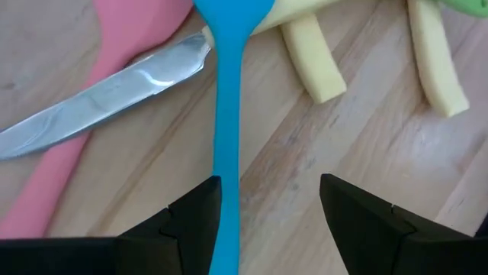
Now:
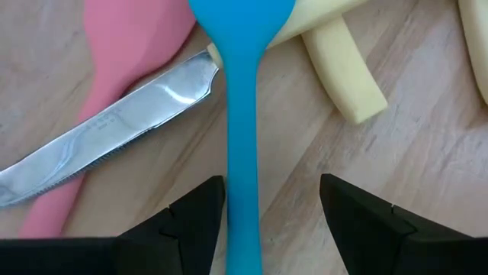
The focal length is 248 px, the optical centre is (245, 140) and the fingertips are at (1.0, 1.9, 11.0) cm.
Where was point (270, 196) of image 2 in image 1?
[248, 162]
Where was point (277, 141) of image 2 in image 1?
[256, 115]
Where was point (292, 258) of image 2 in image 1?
[263, 215]
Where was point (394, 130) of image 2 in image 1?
[353, 111]
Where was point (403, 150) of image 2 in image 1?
[359, 129]
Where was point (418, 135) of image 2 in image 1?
[372, 117]
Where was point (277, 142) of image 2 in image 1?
[256, 116]
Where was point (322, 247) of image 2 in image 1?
[289, 208]
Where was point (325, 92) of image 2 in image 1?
[298, 76]
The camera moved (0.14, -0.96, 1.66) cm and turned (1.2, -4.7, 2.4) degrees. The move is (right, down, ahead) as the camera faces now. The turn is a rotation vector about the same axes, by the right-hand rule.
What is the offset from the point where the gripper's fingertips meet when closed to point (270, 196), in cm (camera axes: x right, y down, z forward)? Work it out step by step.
Match in image 1: (248, 162)
Lens distortion: small
With the camera's turn undone = (248, 162) rotated by (-1.2, 4.7, -2.4) degrees = (269, 167)
Parallax in y = 167 - 196 = -29 px
Pixels from centre = 167 - 140 = 27 px
Depth = (focal length * move down - pixels from centre * move ahead) / parallax = (248 * (-0.96) - 27 * 1.66) / (-29) = (-238.08 - 44.82) / (-29) = -282.9 / (-29) = 9.8 cm
Right of the camera = (x - centre x) * depth / focal length = (270 - 245) * 9.8 / 248 = 1.0 cm
Down from the camera = (y - centre y) * depth / focal length = (196 - 140) * 9.8 / 248 = 2.2 cm
Offset = (right, down, depth) - fingertips = (1.0, 2.2, 9.8) - (1.0, 1.9, 11.0) = (0.0, 0.3, -1.2) cm
Is that point where the fingertips would close? yes
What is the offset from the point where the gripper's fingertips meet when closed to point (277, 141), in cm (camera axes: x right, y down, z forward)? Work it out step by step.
Match in image 1: (256, 115)
Lens distortion: small
With the camera's turn undone = (256, 115) rotated by (-1.2, 4.7, -2.4) degrees = (276, 119)
Parallax in y = 119 - 141 = -22 px
Pixels from centre = 119 - 140 = -21 px
Depth = (focal length * move down - pixels from centre * move ahead) / parallax = (248 * (-0.96) - (-21) * 1.66) / (-22) = (-238.08 - (-34.86)) / (-22) = -203.22 / (-22) = 9.2 cm
Right of the camera = (x - centre x) * depth / focal length = (277 - 245) * 9.2 / 248 = 1.2 cm
Down from the camera = (y - centre y) * depth / focal length = (141 - 140) * 9.2 / 248 = 0.0 cm
Offset = (right, down, depth) - fingertips = (1.2, 0.0, 9.2) - (1.0, 1.9, 11.0) = (0.2, -1.9, -1.8) cm
Is that point where the fingertips would close? no
